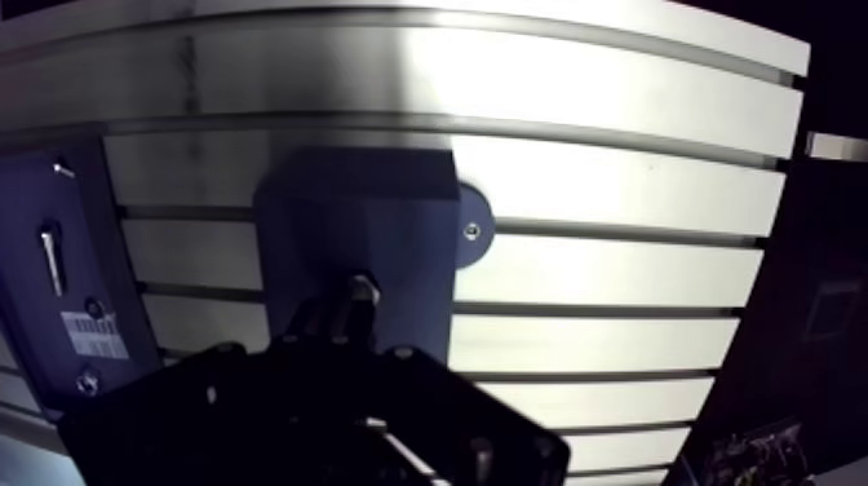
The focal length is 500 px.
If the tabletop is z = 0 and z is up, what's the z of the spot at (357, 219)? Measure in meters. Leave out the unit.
0.069
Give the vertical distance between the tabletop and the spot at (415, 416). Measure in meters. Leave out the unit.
0.140
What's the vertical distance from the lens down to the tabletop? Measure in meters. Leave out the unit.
0.229
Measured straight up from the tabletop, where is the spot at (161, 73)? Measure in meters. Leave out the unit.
0.000
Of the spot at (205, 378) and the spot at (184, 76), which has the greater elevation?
spot at (205, 378)
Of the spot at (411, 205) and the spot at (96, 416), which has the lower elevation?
spot at (411, 205)
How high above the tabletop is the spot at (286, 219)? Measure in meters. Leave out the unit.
0.069
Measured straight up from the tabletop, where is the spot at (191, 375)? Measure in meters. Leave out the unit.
0.139
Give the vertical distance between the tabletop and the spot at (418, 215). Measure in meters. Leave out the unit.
0.068
